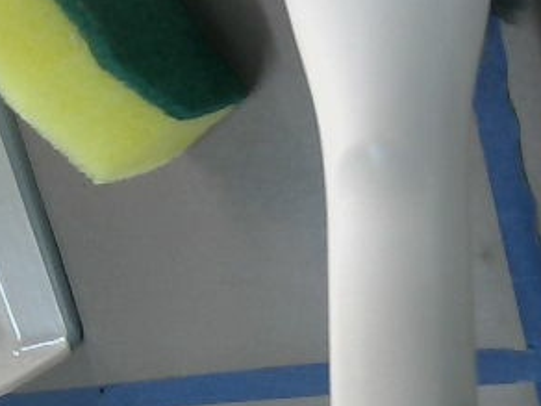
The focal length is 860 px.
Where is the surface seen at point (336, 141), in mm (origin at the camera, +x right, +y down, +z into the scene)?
(10, -9, 127)

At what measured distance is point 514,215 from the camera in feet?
0.656

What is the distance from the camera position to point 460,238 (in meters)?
0.125

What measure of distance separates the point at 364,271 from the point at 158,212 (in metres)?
0.128

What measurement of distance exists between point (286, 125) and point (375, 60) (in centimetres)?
9.7

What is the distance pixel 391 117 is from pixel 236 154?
0.108m

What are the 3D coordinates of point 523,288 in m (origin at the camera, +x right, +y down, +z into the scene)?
(0.061, 0.021, 0.204)

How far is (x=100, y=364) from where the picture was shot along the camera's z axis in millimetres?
268

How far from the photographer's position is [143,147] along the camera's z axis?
7.92 inches

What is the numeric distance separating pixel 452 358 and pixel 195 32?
4.82 inches

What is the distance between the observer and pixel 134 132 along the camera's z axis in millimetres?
197

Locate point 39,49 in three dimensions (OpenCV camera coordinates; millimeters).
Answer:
(-49, -33, 188)

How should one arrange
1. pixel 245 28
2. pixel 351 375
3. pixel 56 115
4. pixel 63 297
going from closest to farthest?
pixel 351 375 → pixel 56 115 → pixel 245 28 → pixel 63 297

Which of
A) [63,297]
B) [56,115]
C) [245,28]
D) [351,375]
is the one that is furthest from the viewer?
[63,297]

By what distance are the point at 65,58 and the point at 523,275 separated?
0.116 meters

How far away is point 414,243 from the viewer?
12.1 centimetres

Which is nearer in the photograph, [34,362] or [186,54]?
[186,54]

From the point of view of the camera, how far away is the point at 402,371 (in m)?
0.119

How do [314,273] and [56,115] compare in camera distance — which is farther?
[314,273]

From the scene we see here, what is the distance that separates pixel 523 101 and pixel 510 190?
0.069 feet

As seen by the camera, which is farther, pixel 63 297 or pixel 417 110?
pixel 63 297

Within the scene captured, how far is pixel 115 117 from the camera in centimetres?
19.4

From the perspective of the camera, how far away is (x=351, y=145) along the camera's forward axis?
0.125 m
